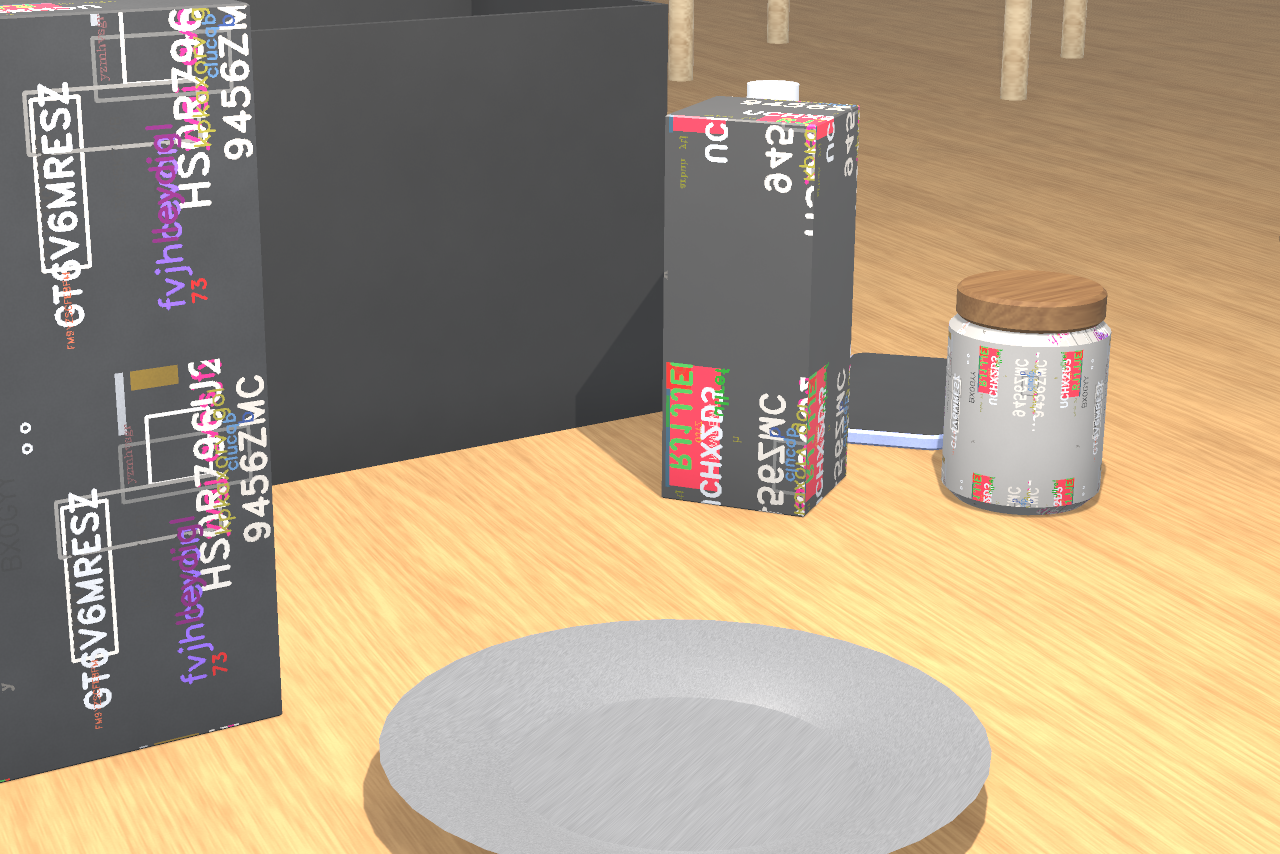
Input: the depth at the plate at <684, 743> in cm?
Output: 76.6
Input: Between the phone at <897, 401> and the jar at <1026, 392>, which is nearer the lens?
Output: jar
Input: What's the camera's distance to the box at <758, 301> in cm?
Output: 98.9
